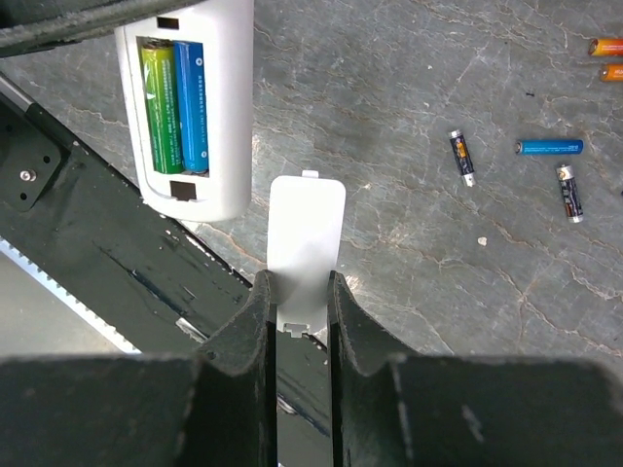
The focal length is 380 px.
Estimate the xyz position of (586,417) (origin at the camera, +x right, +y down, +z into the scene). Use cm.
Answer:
(2.2, 1.5, 3.1)

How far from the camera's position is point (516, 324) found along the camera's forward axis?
302 millimetres

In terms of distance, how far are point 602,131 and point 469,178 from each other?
0.322 feet

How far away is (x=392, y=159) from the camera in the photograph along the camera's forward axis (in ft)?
0.950

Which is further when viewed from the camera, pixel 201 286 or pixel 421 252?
pixel 201 286

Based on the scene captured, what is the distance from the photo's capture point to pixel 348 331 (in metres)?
0.089

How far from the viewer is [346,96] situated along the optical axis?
11.23 inches

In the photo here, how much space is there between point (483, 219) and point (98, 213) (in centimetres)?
31.5

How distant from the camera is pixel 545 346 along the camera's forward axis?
303mm

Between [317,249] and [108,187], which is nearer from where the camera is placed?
[317,249]

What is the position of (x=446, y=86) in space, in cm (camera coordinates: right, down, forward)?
(10.0, -10.8, 27.6)

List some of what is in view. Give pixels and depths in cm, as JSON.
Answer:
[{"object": "batteries", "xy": [191, 102], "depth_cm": 12.2}, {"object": "table", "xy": [419, 233], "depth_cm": 29.8}, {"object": "battery cover", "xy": [305, 223], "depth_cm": 13.9}]

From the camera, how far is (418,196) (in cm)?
29.2

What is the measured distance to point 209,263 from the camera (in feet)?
1.056

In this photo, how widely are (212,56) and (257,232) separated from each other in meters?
0.204

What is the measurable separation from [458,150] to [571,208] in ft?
0.305

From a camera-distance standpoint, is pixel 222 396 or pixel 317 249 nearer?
pixel 222 396

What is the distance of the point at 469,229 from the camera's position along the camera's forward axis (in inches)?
11.52
